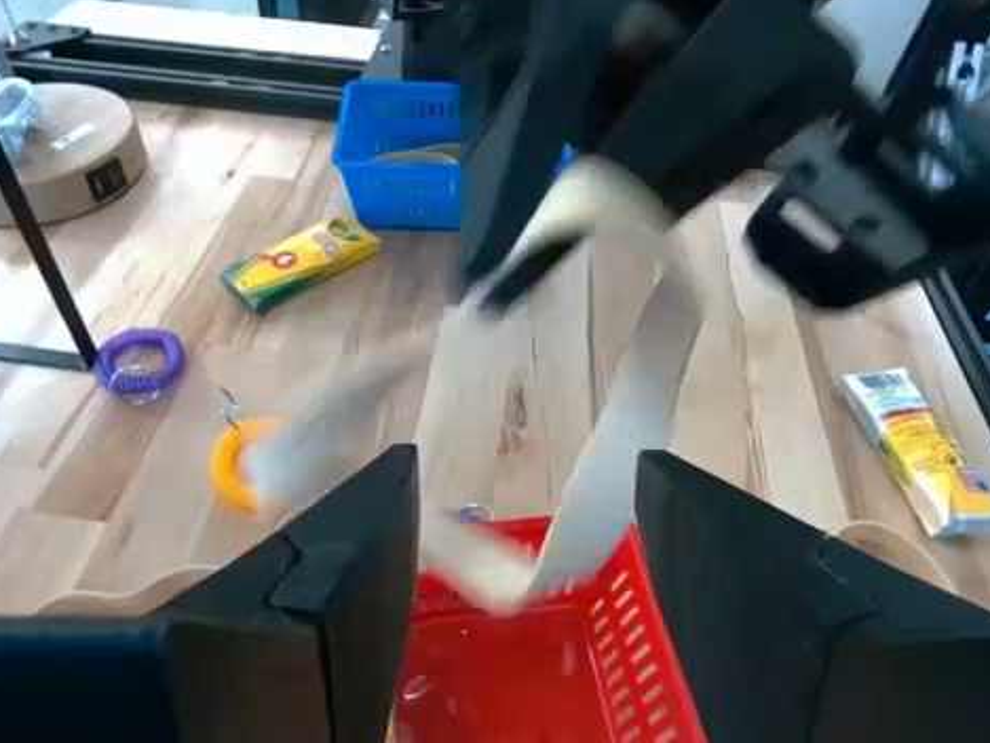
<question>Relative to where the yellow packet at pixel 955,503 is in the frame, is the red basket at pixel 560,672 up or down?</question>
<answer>Down.</answer>
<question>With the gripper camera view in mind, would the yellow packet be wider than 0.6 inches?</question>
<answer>Yes.</answer>
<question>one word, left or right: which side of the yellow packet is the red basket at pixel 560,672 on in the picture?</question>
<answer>Left.</answer>
